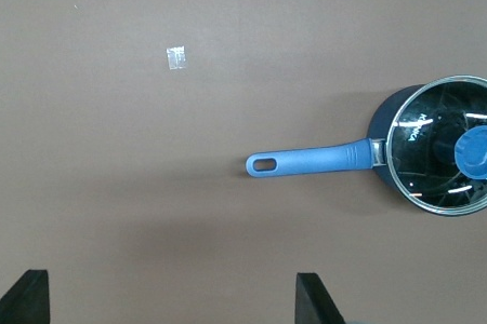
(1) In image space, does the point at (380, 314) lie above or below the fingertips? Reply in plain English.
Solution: The point at (380, 314) appears below the fingertips in the 2D image.
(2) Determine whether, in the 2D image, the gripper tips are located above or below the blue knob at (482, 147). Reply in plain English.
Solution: In the 2D image, the gripper tips are below the blue knob at (482, 147).
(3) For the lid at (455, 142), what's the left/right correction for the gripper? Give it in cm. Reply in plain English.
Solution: I need to move sideways to line up with the lid at (455, 142), and the move is 29.9 cm to the right.
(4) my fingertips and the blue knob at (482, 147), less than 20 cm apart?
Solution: no
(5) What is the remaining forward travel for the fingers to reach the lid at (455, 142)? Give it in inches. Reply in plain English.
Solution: Along the gripper's pointing direction, the lid at (455, 142) lies ahead of the fingertips by 12.3 in.
